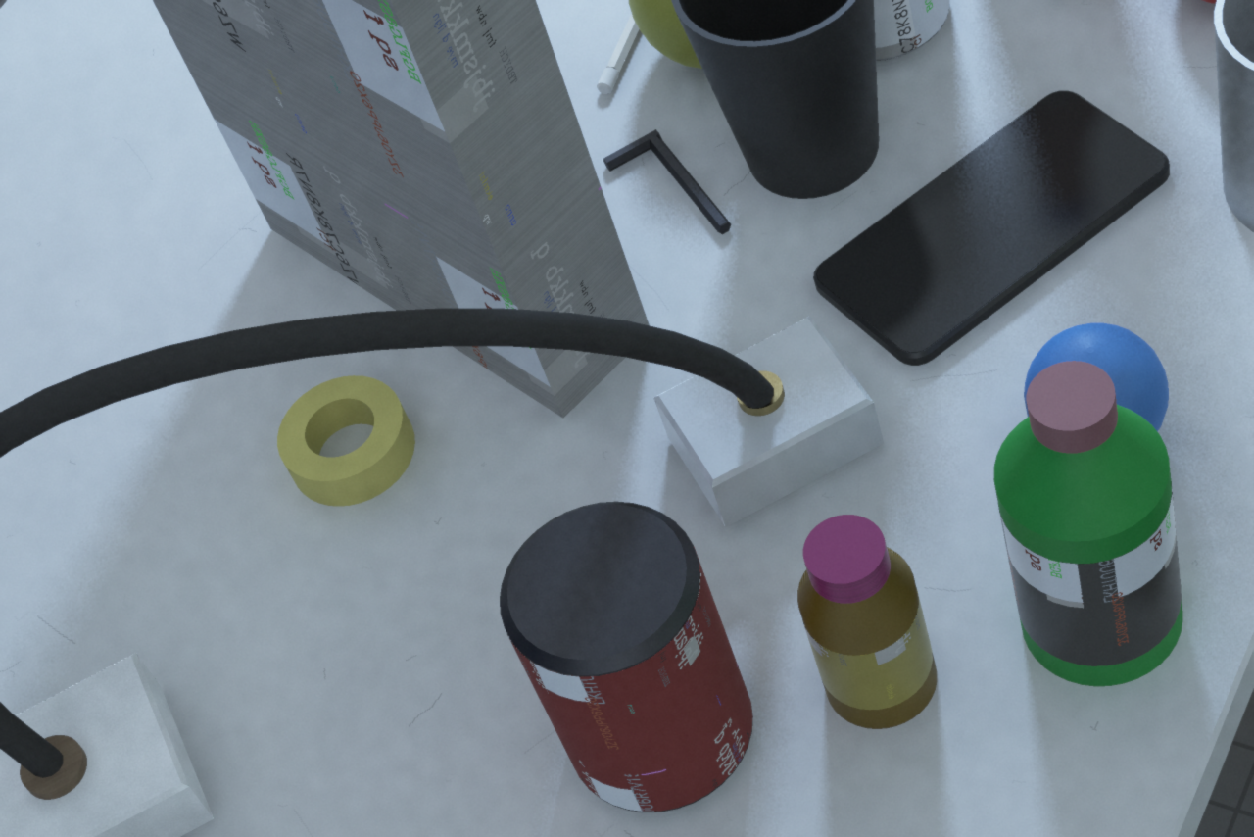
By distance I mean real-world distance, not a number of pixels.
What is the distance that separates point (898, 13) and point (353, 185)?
27.1 cm

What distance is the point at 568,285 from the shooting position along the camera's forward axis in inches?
39.77

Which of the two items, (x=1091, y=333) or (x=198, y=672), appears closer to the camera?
(x=1091, y=333)

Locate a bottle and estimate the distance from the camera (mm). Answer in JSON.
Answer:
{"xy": [865, 624], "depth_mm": 870}

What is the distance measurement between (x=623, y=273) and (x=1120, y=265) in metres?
0.213

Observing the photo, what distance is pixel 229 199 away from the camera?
46.64 inches

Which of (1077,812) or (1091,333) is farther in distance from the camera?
(1091,333)

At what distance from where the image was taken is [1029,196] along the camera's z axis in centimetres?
105.7

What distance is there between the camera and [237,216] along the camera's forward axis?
1.176 metres

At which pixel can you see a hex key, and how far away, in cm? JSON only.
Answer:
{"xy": [675, 171], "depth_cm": 111.8}

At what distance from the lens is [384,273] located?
1087 millimetres

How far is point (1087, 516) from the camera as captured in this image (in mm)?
832

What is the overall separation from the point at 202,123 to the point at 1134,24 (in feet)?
1.527

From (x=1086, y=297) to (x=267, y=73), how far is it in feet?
1.179

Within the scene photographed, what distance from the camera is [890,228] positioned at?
41.89 inches

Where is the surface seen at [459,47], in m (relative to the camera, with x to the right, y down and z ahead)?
(-0.062, -0.138, 0.896)

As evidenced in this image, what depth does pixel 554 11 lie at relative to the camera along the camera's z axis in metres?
1.214

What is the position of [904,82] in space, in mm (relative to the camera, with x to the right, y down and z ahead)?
(130, -157, 1127)

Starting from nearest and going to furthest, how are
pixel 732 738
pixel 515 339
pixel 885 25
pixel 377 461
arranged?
pixel 515 339, pixel 732 738, pixel 377 461, pixel 885 25
